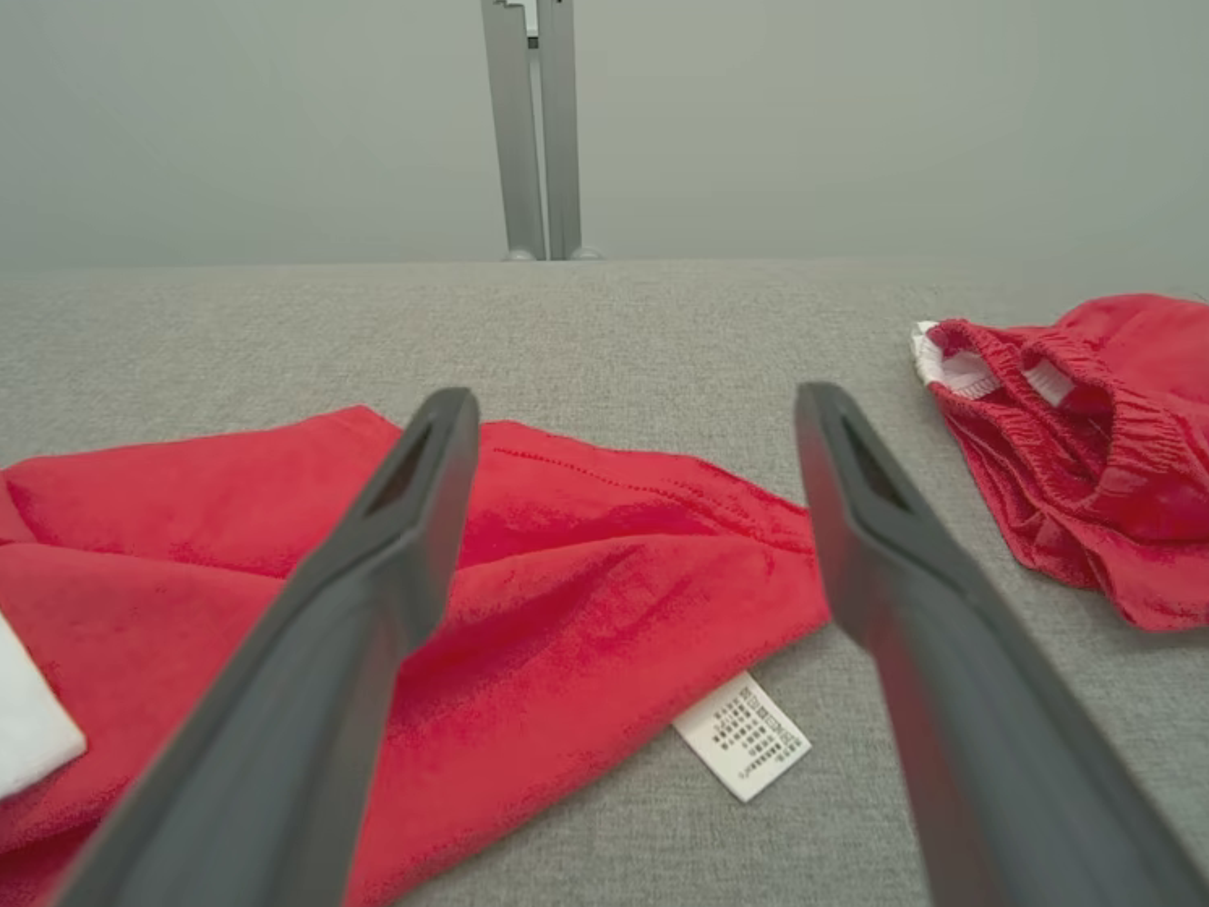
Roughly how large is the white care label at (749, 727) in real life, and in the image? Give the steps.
Physical span ~ 2.4 cm
Edges: (707, 765), (774, 706)
Span in pixels = sqrt((774 - 707)**2 + (765 - 706)**2) = 89 px
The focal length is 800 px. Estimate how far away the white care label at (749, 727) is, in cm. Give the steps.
Distance = focal length * physical span / span in pixels = 800 * 2.4 / 89 = 21.6 cm
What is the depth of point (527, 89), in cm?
72.5
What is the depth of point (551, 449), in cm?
28.3
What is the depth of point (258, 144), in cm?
74.7
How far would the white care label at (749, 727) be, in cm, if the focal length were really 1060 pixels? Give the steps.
Distance = focal length * physical span / span in pixels = 1060 * 2.4 / 89 = 28.6 cm
